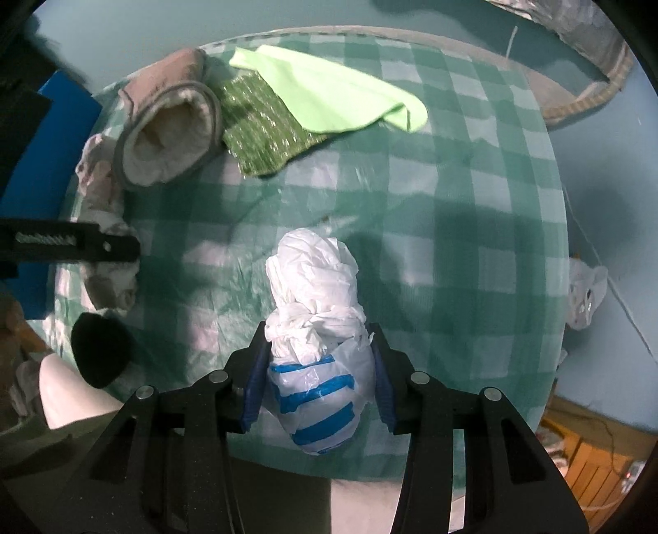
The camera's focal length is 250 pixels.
Point to a lime cloth, then give the depth in inches.
(329, 95), 6.5 in

What distance separates the surface at (368, 471) from the camera? Answer in inches. Tell me briefly.
Maybe 5.4 in.

which of the green glitter cloth and the surface at (195, 390) does the camera see from farther away
Answer in a sentence.
The green glitter cloth is the farther one.

